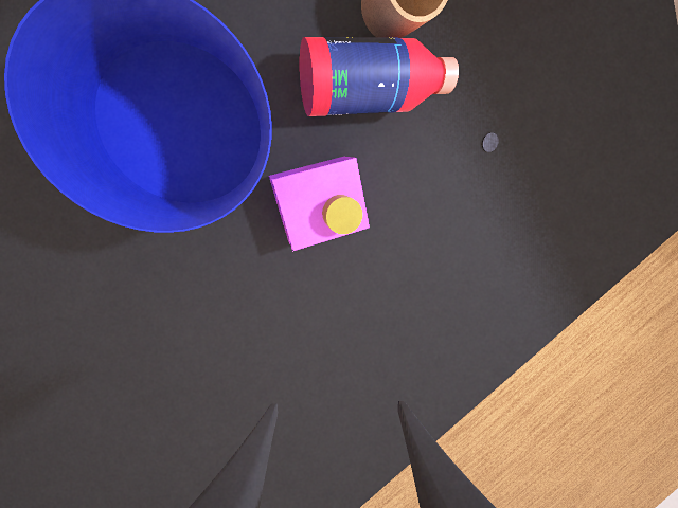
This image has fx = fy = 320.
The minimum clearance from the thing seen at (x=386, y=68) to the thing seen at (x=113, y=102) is 4 cm.
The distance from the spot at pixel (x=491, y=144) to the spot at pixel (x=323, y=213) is 22 cm.
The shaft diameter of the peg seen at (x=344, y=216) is 3 cm.
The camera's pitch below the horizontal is 66°.
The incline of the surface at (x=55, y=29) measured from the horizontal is 90°.
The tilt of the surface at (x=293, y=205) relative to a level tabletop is 0°.
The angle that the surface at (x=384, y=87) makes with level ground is 24°.
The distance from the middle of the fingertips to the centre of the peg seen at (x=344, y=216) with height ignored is 7 cm.
